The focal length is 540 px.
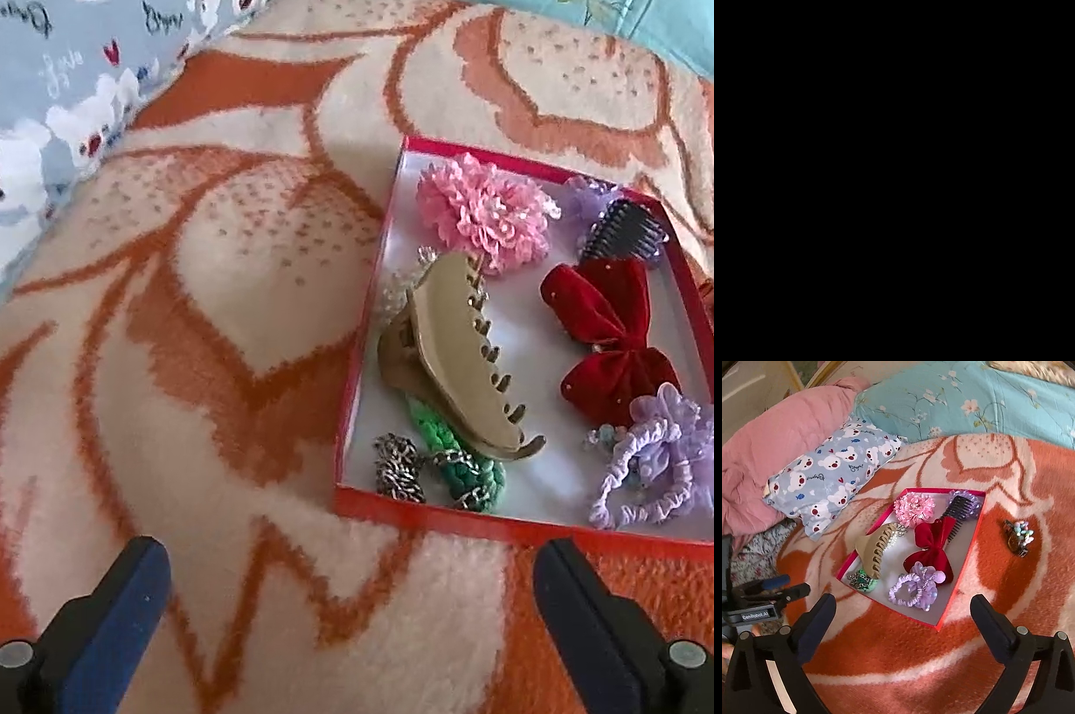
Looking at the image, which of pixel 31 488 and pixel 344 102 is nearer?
pixel 31 488

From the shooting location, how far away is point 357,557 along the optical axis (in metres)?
0.203

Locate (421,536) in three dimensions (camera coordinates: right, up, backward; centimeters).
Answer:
(2.8, -7.6, -21.9)

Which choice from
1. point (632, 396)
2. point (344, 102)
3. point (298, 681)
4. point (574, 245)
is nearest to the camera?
point (298, 681)

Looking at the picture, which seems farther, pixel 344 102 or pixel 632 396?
pixel 344 102

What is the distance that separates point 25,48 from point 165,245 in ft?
0.572

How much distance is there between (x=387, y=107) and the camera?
1.481 ft

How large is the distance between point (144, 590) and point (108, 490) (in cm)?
15.2

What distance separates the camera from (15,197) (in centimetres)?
29.0

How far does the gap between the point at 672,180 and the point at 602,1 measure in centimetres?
24.5

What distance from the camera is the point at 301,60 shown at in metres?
0.484

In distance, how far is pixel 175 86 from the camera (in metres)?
0.454

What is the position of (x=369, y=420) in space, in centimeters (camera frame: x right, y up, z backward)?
(0.6, -2.9, -25.1)

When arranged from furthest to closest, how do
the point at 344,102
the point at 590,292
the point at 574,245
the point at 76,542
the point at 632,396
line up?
the point at 344,102
the point at 574,245
the point at 590,292
the point at 632,396
the point at 76,542

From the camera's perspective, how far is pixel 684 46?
1.601ft

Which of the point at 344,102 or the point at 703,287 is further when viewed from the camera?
the point at 344,102

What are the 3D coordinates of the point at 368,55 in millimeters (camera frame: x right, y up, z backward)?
(12, 308, -488)

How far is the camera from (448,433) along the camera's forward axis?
232mm

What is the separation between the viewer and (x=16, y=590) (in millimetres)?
193

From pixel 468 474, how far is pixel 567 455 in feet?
0.209

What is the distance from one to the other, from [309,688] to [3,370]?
0.230 m

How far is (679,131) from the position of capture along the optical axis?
48.5cm
